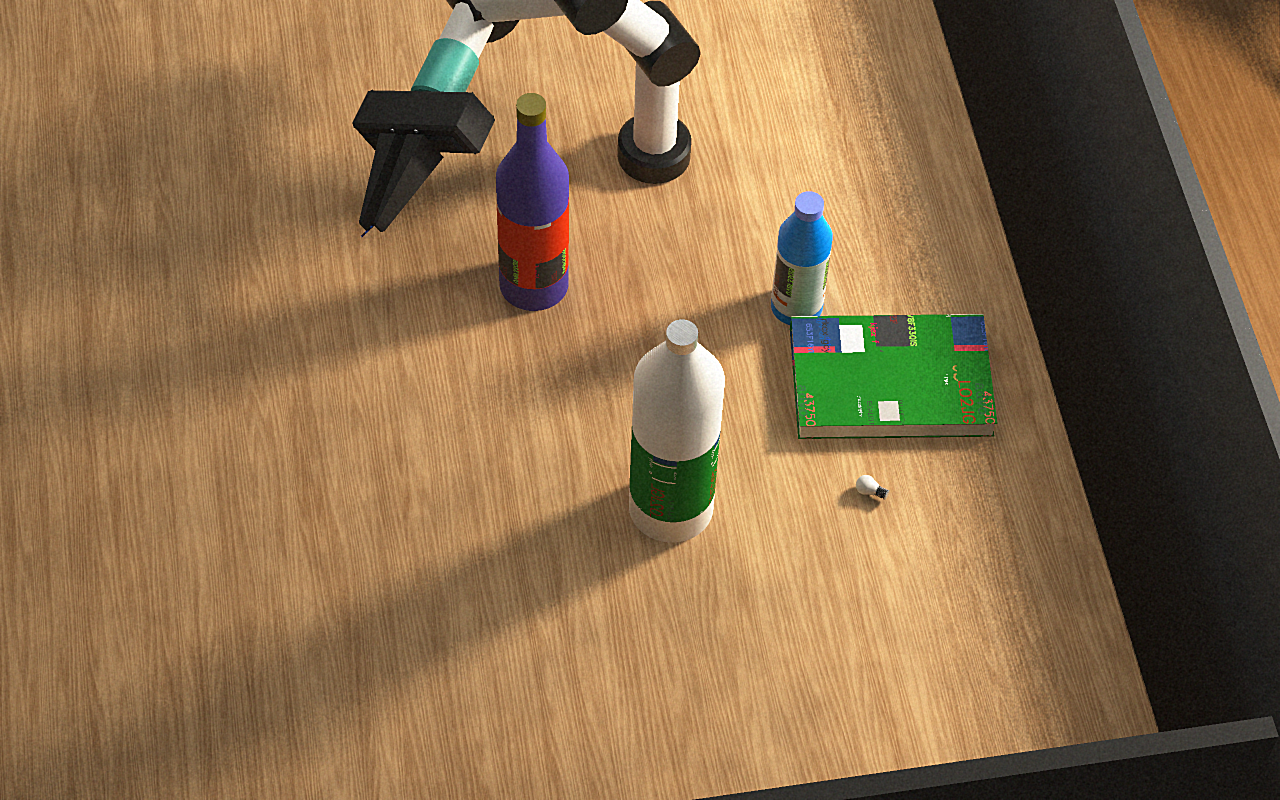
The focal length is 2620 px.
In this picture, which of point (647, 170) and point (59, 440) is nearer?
point (59, 440)

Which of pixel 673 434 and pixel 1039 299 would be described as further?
pixel 1039 299

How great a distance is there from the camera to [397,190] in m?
2.798

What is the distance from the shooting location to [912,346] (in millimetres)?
2815

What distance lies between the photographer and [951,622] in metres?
2.655

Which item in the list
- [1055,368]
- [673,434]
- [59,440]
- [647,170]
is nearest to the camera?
[673,434]

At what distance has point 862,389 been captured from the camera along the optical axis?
9.127 feet

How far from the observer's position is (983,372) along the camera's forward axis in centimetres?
279.8

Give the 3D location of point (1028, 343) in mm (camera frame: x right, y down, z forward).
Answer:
(422, -61, 2851)

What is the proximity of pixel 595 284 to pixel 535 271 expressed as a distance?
10.3 centimetres

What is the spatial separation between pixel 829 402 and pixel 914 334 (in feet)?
0.429

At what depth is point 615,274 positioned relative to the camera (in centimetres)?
289.0

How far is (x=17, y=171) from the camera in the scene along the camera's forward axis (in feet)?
9.681

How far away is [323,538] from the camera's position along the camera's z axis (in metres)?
2.692

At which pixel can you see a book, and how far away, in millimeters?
(892,376), 2792 millimeters

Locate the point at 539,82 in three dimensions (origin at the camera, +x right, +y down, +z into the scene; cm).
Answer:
(-11.7, -36.8, 304.3)

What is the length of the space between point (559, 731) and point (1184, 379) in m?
0.770

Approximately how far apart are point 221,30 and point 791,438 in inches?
33.84
